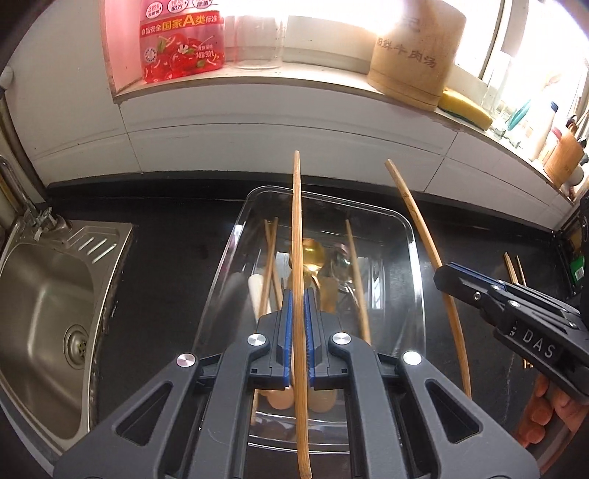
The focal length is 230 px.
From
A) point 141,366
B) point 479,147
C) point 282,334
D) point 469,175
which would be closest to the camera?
point 282,334

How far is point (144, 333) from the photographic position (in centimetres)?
19.4

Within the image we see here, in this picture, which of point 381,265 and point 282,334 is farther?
point 381,265

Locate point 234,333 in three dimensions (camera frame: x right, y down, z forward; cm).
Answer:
(-6.1, 9.6, 20.8)

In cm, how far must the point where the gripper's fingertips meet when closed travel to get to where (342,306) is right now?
12.7

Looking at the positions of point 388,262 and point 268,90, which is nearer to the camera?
point 268,90

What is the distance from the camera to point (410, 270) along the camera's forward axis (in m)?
0.231

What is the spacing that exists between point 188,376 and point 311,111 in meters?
0.255

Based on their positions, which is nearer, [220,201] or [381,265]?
[381,265]

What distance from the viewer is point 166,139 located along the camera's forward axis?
0.243m

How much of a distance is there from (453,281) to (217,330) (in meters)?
0.195

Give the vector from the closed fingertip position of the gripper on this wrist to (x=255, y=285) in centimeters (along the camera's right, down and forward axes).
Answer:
(-4.2, 1.4, 10.3)

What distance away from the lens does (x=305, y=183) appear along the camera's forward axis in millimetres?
298

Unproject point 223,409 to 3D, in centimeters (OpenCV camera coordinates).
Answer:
(-1.9, 4.6, 4.6)

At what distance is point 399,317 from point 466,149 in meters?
0.254

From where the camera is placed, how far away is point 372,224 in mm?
283

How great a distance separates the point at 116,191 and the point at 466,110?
0.547 m

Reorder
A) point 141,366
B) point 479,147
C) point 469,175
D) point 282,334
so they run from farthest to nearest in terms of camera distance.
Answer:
1. point 469,175
2. point 479,147
3. point 141,366
4. point 282,334

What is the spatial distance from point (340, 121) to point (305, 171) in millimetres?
87

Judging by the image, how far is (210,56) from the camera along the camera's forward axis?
18.0cm

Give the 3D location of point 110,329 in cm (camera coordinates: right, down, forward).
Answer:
(-21.9, 10.8, 18.5)

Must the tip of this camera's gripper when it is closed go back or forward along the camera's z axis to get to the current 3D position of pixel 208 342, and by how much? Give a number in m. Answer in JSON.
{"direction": "forward", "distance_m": 0.037}

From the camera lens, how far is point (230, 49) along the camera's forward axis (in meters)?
0.195

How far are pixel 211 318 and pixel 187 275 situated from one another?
3.54 inches

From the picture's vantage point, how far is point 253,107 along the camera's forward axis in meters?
0.219

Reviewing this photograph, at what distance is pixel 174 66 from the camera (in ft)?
0.561

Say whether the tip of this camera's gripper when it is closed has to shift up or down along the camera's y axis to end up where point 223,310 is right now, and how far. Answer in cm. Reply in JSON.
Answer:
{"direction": "down", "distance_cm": 3.3}
